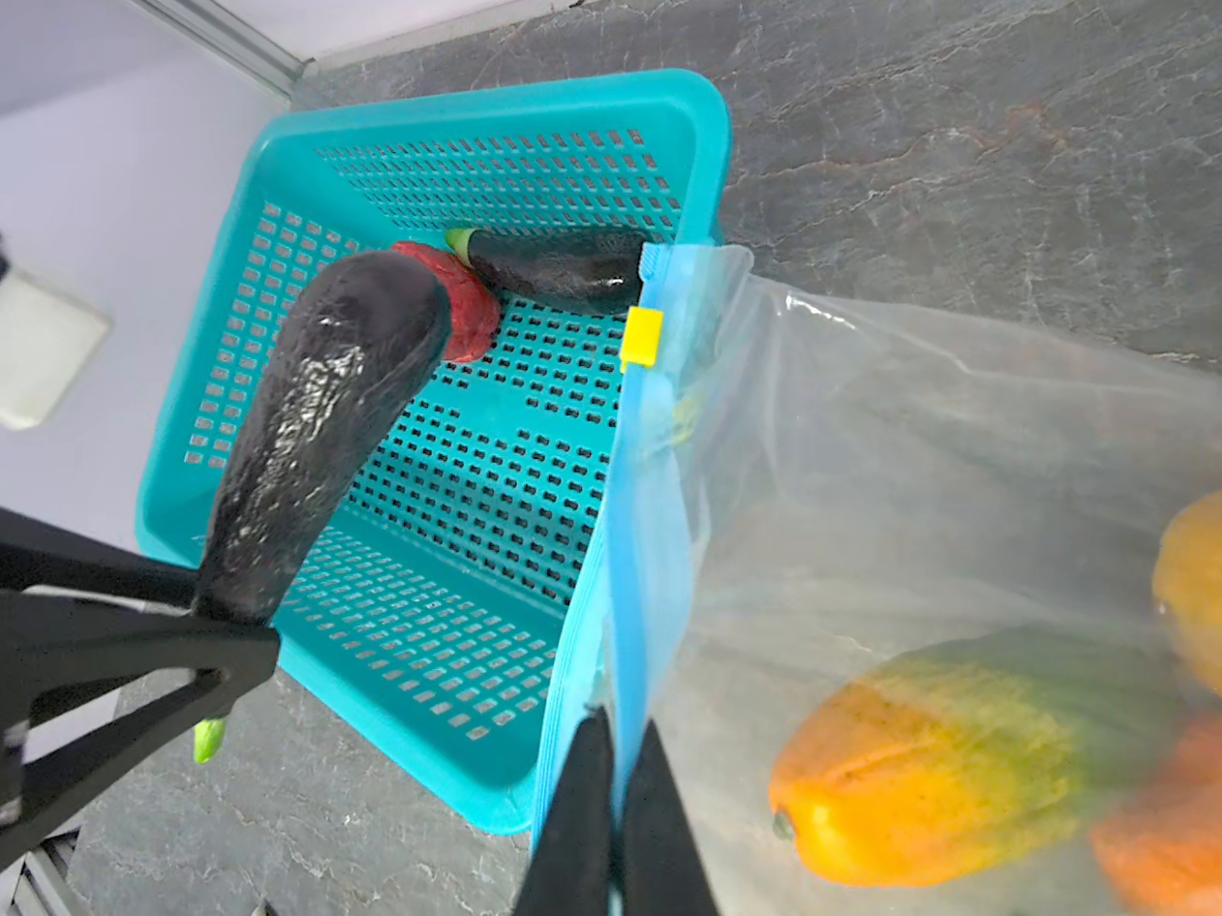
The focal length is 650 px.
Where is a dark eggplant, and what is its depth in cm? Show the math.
Pixel: (326, 416)
Edges: (195, 590), (417, 257)
Span in pixels = sqrt((417 - 195)**2 + (590 - 257)**2) = 400 px
Physical span ~ 11.3 cm
Depth = focal length * physical span / span in pixels = 650 * 11.3 / 400 = 18.4 cm
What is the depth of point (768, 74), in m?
0.349
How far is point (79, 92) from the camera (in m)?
0.560
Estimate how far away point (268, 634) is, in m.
0.199
